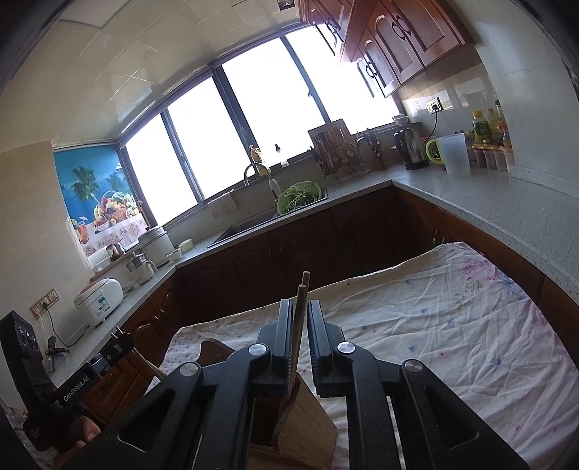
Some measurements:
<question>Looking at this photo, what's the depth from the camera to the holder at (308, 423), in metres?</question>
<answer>~0.147 metres</answer>
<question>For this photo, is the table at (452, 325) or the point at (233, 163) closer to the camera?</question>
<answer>the table at (452, 325)</answer>
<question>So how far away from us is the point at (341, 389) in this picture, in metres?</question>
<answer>~0.066 metres</answer>
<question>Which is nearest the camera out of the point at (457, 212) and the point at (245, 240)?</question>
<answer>the point at (457, 212)</answer>
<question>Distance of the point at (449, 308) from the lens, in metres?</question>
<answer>~0.291 metres</answer>
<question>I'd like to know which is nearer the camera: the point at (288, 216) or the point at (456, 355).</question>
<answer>the point at (456, 355)</answer>
